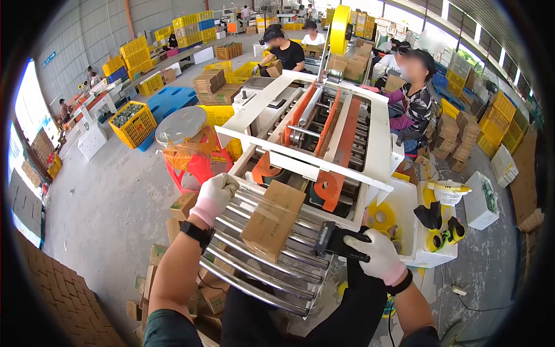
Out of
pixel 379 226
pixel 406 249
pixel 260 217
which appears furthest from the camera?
pixel 379 226

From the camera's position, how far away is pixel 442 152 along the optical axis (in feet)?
4.710

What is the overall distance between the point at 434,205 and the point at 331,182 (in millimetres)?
736

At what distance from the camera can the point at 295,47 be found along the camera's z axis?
6.614ft

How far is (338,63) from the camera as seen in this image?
1548 mm

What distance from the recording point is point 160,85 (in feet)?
9.242

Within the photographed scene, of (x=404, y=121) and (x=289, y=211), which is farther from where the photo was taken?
(x=404, y=121)

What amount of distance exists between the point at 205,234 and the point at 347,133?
65.9cm

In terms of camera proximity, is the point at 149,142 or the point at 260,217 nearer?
the point at 260,217

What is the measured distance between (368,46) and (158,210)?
4390 millimetres

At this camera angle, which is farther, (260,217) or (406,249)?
(406,249)

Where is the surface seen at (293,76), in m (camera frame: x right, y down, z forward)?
(0.062, -0.449, 0.783)

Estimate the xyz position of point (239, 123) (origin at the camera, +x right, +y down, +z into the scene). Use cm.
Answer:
(-13.1, -14.5, 54.8)

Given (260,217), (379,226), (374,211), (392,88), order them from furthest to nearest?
(392,88) > (374,211) > (379,226) > (260,217)

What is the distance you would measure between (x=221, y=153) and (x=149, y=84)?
306.2 cm

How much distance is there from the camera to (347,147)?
2.194 ft

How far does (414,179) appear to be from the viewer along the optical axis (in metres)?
1.008

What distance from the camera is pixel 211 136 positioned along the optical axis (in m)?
1.285

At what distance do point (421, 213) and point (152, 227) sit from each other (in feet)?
6.069

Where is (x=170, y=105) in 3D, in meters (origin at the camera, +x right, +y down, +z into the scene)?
(-1.492, -0.857, 1.963)

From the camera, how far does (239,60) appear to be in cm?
348.4

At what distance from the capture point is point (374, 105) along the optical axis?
63.5 cm

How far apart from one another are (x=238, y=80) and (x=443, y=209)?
7.784 ft
